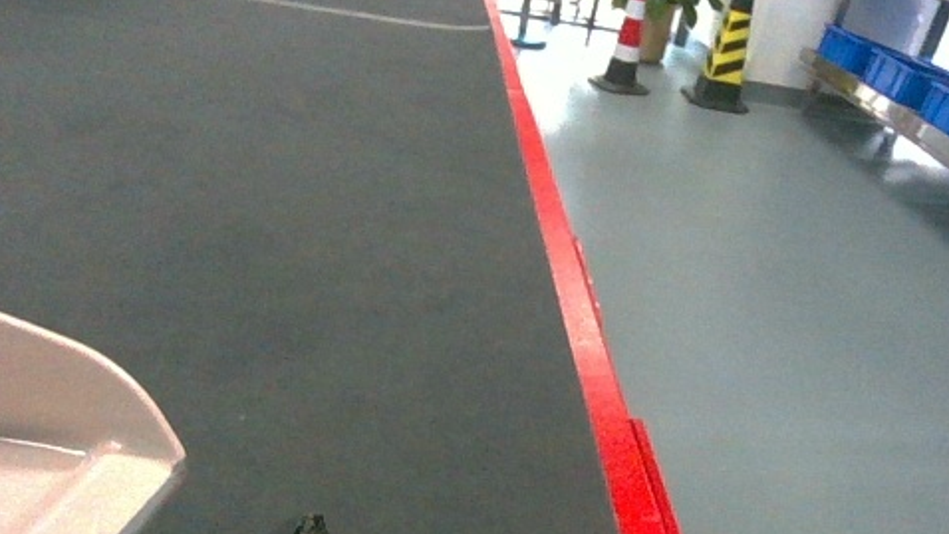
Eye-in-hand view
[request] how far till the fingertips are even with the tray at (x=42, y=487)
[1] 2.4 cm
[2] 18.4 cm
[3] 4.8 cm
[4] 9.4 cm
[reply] 4
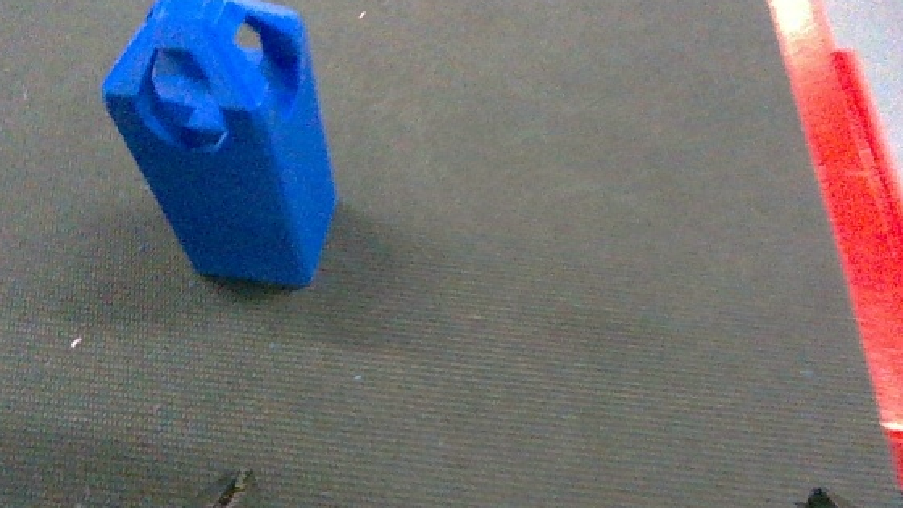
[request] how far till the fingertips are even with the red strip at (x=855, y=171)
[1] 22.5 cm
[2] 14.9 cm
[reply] 1
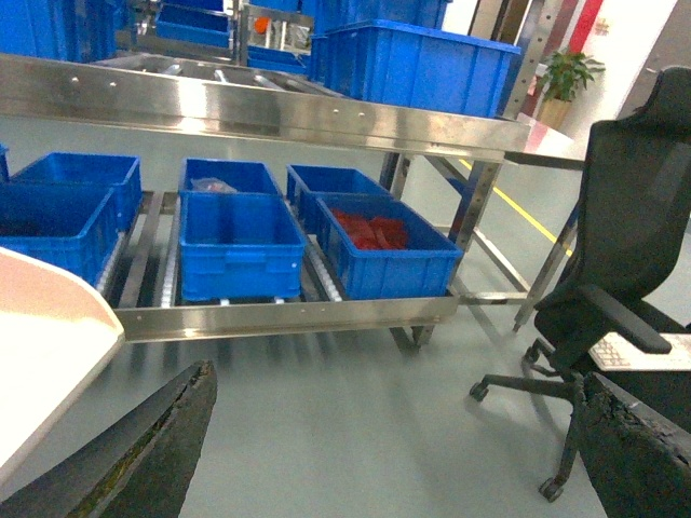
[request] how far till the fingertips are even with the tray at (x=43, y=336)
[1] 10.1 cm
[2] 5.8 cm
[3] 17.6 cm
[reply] 1
